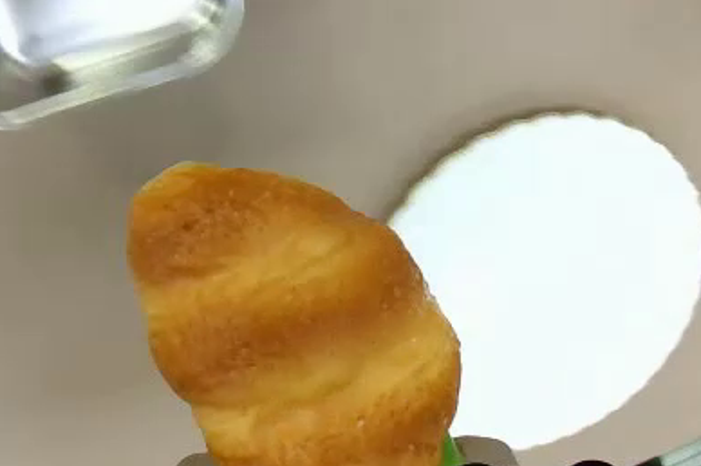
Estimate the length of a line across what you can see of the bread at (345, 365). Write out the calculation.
Physical span ≈ 4.5 cm
Edge pixels: (203, 434), (442, 318)
Apparent span = √((442 - 203)² + (434 - 318)²) = 266 px
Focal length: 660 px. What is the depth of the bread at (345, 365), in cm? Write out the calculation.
Distance = focal length · physical span / apparent span = 660 · 4.5 / 266 = 11.2 cm
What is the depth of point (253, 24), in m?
0.295
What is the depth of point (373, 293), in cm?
10.5
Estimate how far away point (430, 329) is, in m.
0.110
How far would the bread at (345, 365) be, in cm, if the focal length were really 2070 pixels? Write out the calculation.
Distance = focal length · physical span / apparent span = 2070 · 4.5 / 266 = 35.0 cm
